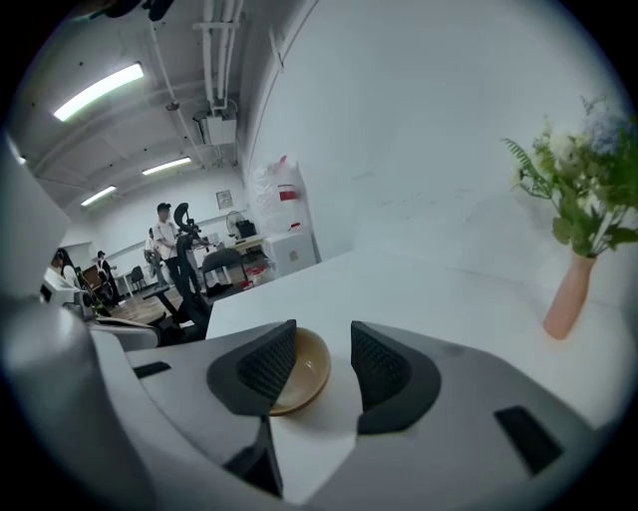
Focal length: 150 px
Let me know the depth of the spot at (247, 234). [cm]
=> 403.4
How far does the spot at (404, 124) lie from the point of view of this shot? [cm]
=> 32.4
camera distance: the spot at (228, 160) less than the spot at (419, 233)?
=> nope
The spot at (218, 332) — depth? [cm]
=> 28.2
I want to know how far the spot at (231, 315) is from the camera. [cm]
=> 34.5
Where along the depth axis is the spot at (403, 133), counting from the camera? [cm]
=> 33.9
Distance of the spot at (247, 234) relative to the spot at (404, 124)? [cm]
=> 437.7
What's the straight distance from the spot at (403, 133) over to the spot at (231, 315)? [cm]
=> 69.9
